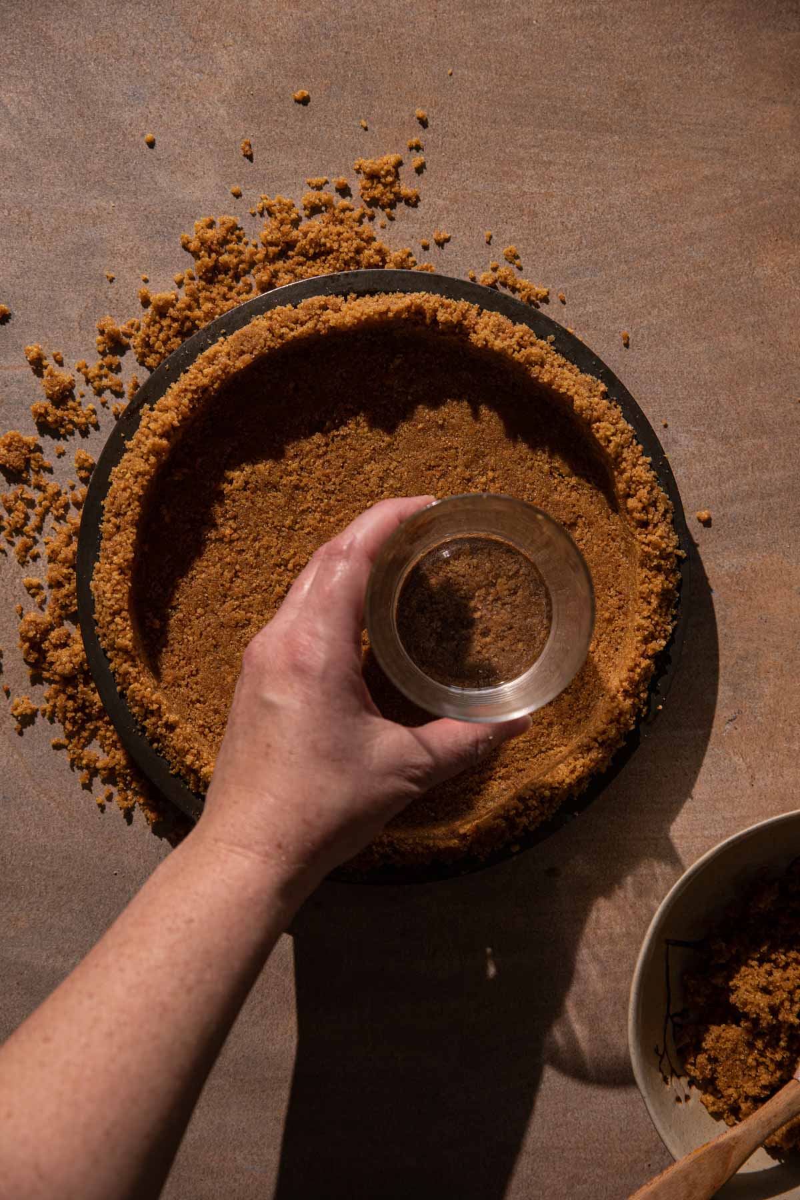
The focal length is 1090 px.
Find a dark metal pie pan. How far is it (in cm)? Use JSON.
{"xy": [365, 285], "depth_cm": 42.4}
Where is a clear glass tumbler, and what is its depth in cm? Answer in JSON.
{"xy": [551, 571], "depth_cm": 40.7}
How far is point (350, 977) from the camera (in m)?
0.450
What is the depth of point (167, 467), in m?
0.428
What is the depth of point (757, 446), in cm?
45.8
